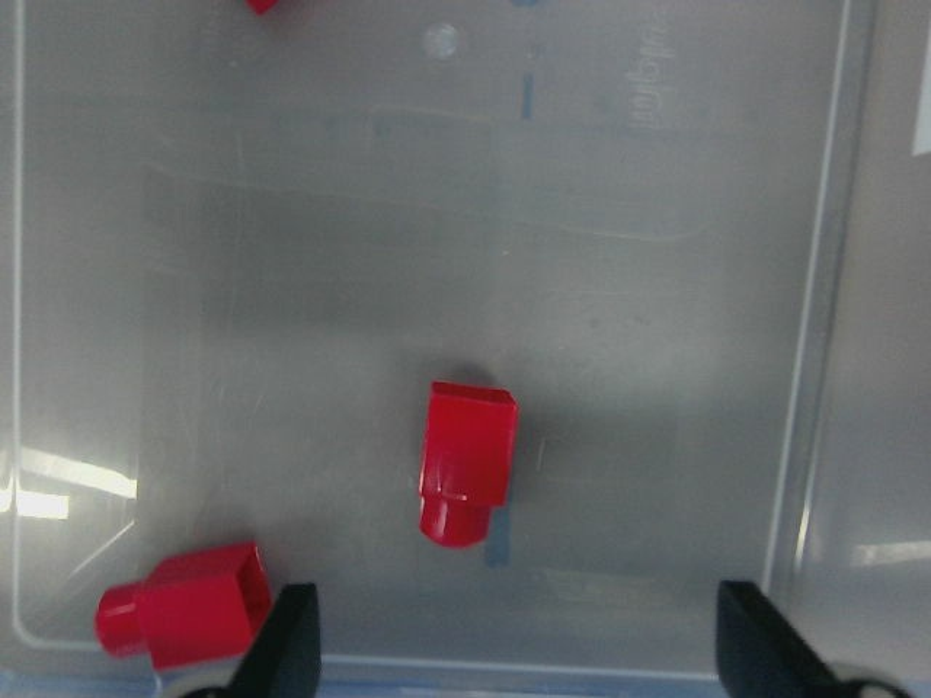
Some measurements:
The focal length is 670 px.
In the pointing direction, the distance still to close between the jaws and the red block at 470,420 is 3.0 in.
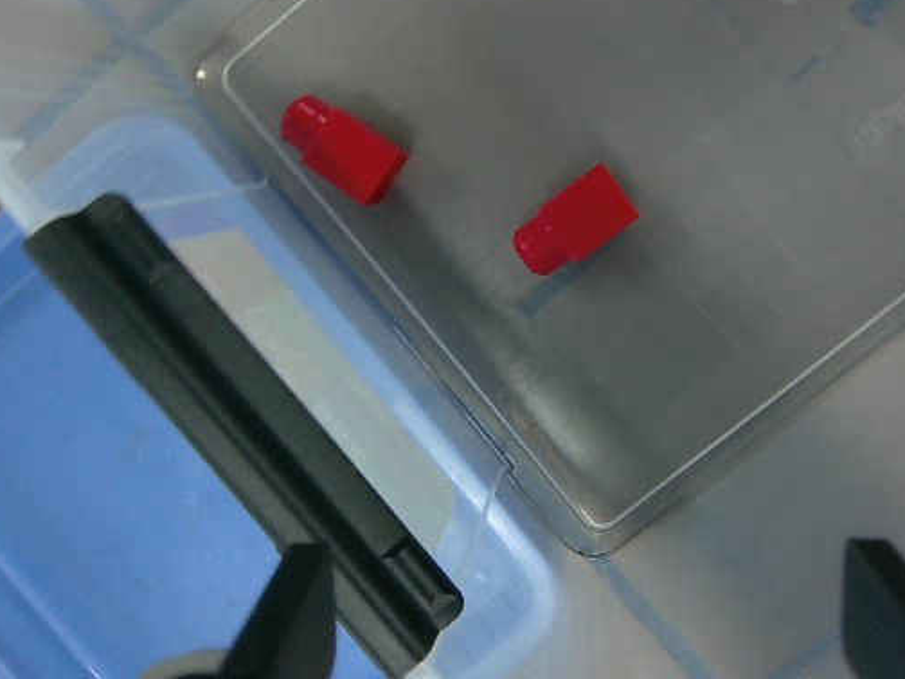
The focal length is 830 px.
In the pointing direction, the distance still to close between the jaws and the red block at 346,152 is 9.3 in.
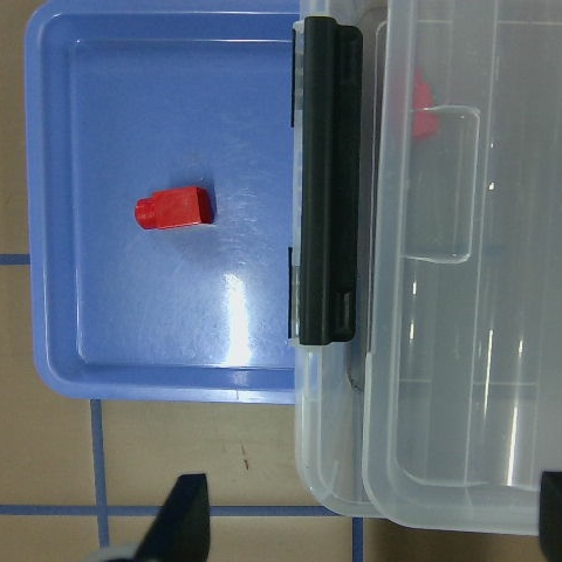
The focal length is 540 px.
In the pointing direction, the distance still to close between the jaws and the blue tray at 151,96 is 12.9 in.
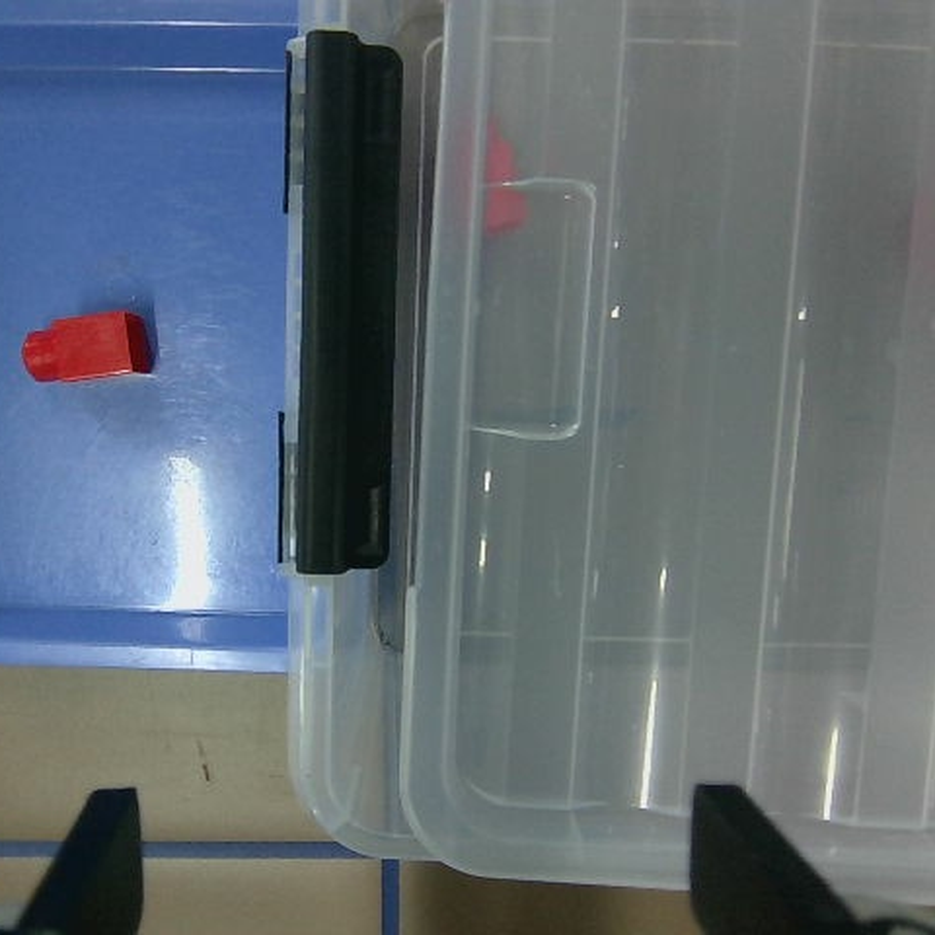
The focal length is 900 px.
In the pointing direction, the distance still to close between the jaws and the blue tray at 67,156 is 13.0 in.
